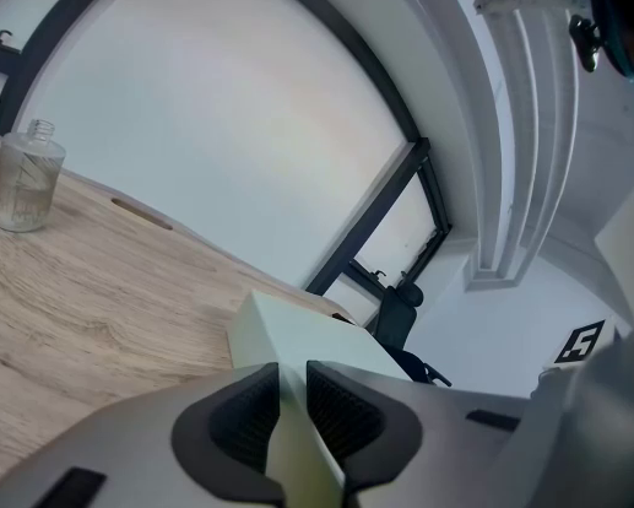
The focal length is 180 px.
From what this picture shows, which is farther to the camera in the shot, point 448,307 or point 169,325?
point 448,307

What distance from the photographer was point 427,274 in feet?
4.90

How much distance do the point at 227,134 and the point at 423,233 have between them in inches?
57.11

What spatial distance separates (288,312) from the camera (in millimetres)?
177

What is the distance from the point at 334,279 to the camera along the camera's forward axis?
3.327 feet

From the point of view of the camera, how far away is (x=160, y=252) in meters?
0.19

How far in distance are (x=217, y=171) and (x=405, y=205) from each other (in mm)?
1072

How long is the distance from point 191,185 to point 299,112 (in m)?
0.51

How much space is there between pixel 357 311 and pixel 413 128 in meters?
1.25

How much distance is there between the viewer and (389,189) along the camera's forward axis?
971 millimetres

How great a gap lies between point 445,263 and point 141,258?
181.3 centimetres

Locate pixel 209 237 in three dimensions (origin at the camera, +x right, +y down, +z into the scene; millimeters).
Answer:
(-434, -76, 678)

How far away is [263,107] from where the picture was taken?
58.9cm

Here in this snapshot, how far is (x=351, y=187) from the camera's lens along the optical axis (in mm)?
930

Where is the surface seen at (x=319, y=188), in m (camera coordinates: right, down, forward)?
(0.015, -0.303, 0.846)

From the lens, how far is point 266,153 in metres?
0.67

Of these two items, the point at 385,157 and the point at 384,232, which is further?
the point at 384,232

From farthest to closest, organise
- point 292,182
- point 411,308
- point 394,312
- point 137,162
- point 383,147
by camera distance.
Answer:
point 411,308, point 394,312, point 383,147, point 292,182, point 137,162

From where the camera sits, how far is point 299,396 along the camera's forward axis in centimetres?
10.0

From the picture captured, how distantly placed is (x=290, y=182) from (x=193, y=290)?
67.8 cm

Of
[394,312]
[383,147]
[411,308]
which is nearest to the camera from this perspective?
[383,147]

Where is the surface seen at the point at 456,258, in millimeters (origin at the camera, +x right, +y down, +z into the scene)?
(1165, 12, 1399)
